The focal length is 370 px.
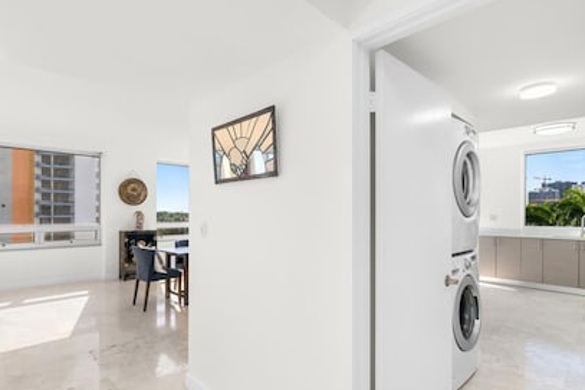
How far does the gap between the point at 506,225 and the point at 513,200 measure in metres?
0.41

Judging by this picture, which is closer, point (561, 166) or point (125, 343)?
point (125, 343)

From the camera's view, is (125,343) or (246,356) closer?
(246,356)

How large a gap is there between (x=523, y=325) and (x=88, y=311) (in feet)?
15.9

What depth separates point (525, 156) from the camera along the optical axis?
20.1ft

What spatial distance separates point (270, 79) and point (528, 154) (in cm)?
569

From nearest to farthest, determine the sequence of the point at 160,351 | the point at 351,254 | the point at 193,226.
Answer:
the point at 351,254, the point at 193,226, the point at 160,351

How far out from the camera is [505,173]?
6.26 metres

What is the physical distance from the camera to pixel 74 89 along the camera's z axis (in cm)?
340

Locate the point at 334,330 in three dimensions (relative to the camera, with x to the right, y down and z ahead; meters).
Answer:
(0.18, 0.59, 1.61)

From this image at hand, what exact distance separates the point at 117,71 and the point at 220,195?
2.95 ft

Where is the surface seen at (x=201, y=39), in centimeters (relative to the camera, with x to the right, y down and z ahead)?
(-41, -69, 161)

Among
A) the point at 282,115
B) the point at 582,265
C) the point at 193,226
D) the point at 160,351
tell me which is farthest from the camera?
the point at 582,265

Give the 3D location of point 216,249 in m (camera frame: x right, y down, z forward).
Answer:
(-0.49, 0.35, 2.28)

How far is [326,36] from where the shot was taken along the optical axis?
1.60 metres

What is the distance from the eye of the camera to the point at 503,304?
4.80 metres

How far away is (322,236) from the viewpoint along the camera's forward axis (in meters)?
1.66

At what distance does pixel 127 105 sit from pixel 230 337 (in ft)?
9.62

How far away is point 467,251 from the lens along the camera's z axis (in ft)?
8.40

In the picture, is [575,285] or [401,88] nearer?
[401,88]

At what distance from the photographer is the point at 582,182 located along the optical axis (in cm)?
565

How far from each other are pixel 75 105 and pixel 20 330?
2402 millimetres

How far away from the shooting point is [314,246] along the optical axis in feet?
5.56
